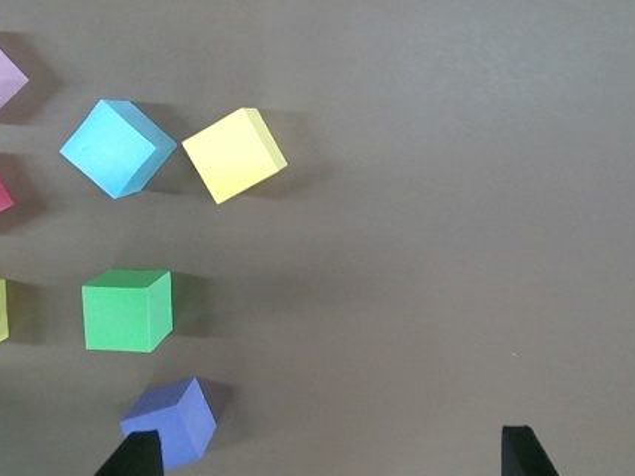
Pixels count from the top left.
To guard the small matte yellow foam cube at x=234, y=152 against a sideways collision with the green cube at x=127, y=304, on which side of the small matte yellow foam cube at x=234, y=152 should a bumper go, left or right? left
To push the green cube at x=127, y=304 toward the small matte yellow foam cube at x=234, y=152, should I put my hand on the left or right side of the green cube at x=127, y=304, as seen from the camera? left
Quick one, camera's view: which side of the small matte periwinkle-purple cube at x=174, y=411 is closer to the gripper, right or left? right
